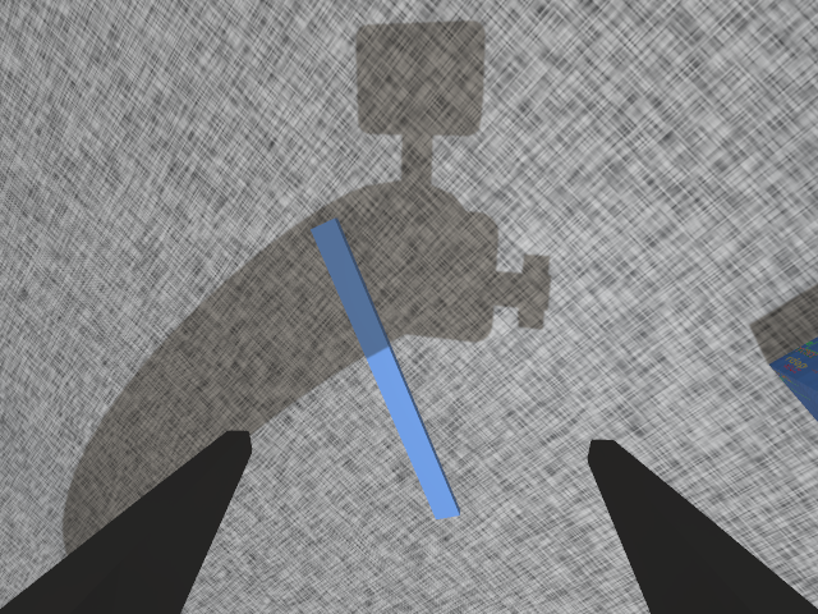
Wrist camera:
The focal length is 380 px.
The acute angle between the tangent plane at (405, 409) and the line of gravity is 89°.
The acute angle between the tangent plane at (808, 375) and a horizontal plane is 90°.
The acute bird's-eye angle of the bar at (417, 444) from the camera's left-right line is 67°.
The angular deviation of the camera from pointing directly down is 19°.
